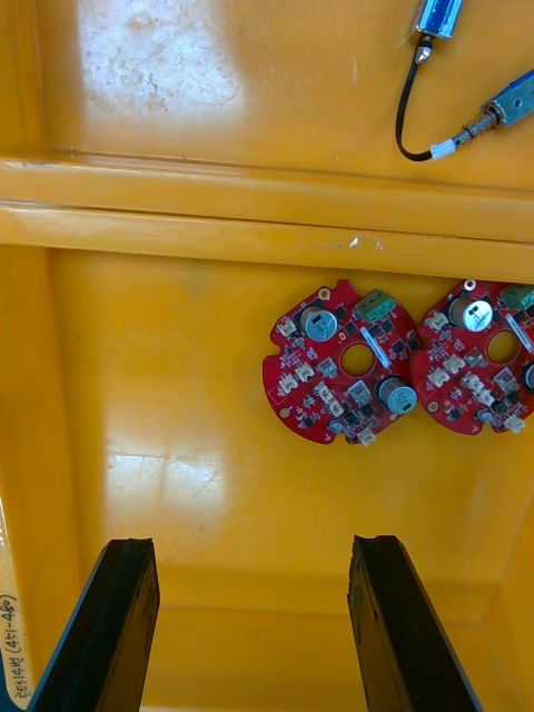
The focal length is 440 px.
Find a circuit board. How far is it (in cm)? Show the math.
Pixel: (310, 389)
Opposite edges: (336, 434), (345, 280)
Size in pixels = √((345 - 336)² + (434 - 280)²) = 154 px
True size ≈ 8.7 cm
Distance from the camera = focal length · true size / size in pixels = 440 · 8.7 / 154 = 24.9 cm
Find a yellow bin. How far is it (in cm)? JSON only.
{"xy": [155, 206], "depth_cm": 16.1}
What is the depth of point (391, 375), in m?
0.246
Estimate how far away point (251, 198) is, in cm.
16.0
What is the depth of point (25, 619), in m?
0.246
